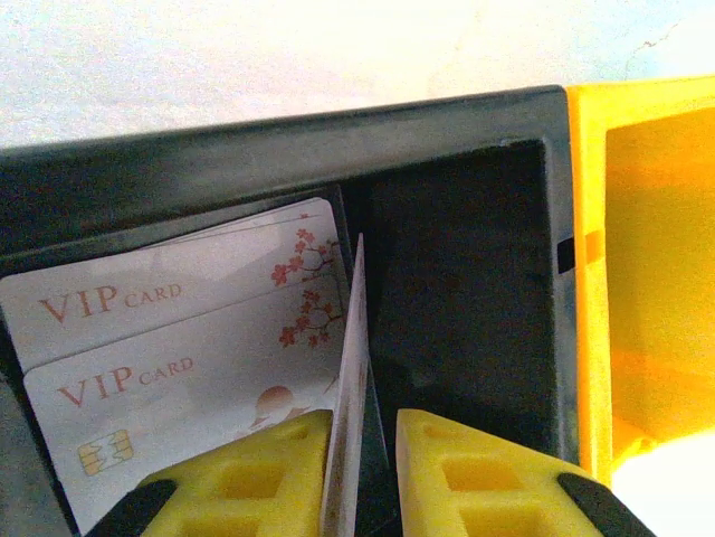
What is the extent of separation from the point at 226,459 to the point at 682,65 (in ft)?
1.124

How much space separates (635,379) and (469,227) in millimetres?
160

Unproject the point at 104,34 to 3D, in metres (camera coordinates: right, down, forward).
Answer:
(-0.061, -0.057, 0.105)

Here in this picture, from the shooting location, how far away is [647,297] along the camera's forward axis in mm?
192

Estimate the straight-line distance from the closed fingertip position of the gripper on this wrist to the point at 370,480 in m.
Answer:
0.083

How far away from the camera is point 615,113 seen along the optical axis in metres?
0.095

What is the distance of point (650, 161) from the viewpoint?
17.5 centimetres

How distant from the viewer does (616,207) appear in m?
0.191

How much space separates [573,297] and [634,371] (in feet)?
0.474

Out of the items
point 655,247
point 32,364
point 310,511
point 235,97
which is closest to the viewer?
point 310,511

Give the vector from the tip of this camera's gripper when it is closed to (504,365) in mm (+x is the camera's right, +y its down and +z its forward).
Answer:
(34, -11, 15)

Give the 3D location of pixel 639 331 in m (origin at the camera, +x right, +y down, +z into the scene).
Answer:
(0.128, 0.029, 0.199)

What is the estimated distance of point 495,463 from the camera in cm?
7.0

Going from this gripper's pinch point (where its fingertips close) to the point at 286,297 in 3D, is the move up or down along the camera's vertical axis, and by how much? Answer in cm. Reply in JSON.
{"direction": "up", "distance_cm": 2.6}

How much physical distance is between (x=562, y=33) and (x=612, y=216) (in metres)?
0.089

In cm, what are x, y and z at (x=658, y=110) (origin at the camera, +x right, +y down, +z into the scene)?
(7.3, -3.8, 10.5)

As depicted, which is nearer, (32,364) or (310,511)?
(310,511)

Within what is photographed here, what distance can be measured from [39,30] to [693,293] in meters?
0.233

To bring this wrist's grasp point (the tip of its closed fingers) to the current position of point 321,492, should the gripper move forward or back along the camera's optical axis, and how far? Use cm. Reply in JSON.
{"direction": "back", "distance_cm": 2.4}

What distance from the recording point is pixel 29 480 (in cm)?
10.2

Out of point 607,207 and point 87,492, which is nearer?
point 87,492

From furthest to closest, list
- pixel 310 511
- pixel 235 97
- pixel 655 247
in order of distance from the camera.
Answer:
pixel 655 247
pixel 235 97
pixel 310 511

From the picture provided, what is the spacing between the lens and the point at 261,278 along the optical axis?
0.415ft

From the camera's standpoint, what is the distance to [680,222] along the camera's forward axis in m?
0.174

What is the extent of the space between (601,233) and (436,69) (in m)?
0.097

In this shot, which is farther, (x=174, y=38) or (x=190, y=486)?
(x=174, y=38)

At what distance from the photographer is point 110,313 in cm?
10.6
